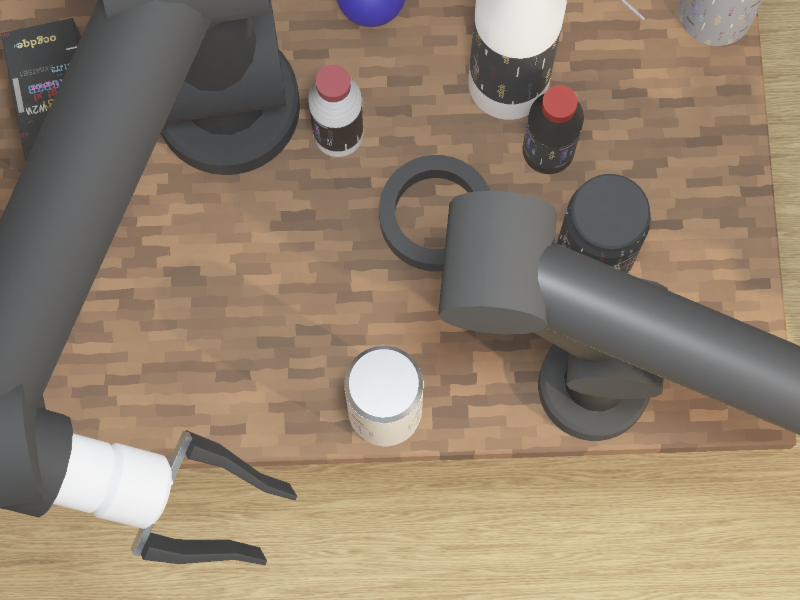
Determine the distance from the bottle @ (336, 112) to the can @ (384, 395). Report lengths in m. Just the number. 0.26
How far from the jar @ (607, 221) is the spot at pixel (396, 361) (m)? Just the number. 0.21
distance from camera to the bottle @ (336, 112) (m)? Just the number. 1.55
3 m: is the jar @ (607, 221) farther than that from the camera? True or false? False
From the camera's point of view, which is nearer: the can @ (384, 395) or the spot at pixel (18, 247)? spot at pixel (18, 247)
Find the distance between the spot at pixel (358, 22) and the camera. Report lengths in m. Just the number. 1.65
Compared with the spot at pixel (509, 295), is the spot at pixel (238, 143) closer to the camera? True or false? False
Seen from the camera, which is farther off, the spot at pixel (605, 350) or the spot at pixel (6, 528)? spot at pixel (6, 528)
